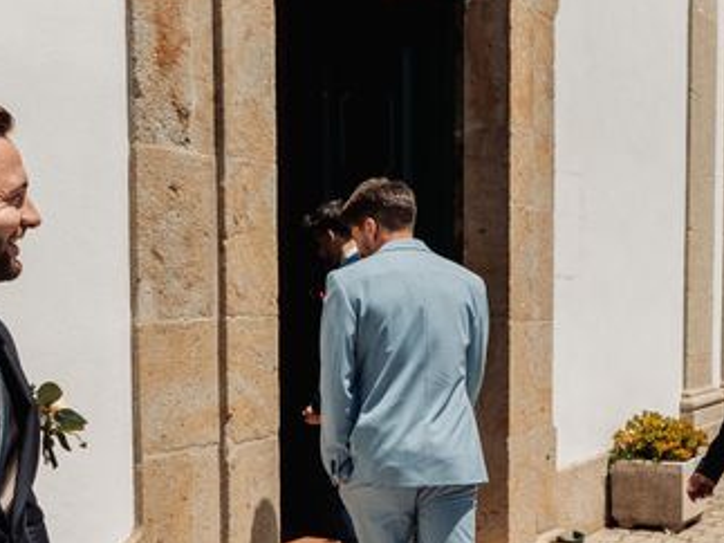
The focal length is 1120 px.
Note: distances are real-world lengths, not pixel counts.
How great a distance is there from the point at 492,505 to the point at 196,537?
2.65m

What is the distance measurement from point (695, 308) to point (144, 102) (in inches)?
246

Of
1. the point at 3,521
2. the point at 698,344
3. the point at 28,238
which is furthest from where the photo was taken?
the point at 698,344

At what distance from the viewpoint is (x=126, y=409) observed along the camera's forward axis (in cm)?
392

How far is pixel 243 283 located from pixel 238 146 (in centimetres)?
51

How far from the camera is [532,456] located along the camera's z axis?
21.5ft

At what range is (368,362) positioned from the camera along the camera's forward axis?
12.6 feet

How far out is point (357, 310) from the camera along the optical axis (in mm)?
3843

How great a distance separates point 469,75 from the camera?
21.3 feet

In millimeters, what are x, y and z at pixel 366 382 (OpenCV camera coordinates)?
(16, 382, 3867)

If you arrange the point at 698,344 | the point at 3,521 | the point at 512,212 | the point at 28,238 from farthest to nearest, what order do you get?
the point at 698,344 → the point at 512,212 → the point at 28,238 → the point at 3,521

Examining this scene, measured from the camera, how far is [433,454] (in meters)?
3.75

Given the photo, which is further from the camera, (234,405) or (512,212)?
(512,212)

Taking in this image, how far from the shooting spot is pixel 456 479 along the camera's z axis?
3752 millimetres

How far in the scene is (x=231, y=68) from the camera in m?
4.28

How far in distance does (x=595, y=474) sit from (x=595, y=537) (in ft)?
1.39

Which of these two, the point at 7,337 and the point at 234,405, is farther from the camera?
the point at 234,405

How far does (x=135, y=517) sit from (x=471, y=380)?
50.0 inches

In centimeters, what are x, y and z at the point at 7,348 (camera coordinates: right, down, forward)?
(-67, 15, 223)

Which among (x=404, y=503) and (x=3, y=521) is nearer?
(x=3, y=521)

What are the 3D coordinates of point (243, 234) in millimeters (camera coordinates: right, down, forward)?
(-438, -133, 4308)

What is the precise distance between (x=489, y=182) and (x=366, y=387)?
2770mm

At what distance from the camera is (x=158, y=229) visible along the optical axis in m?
4.01
